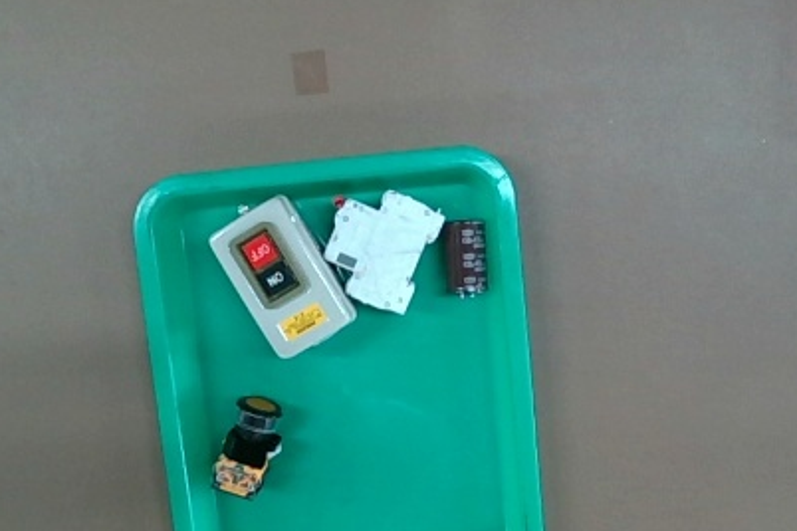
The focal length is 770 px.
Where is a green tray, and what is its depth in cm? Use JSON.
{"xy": [367, 512], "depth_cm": 57.4}
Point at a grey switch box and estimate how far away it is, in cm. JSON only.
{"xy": [276, 280], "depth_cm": 50.3}
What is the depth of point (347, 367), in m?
0.561
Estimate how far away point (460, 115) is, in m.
0.540
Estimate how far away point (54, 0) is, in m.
0.533
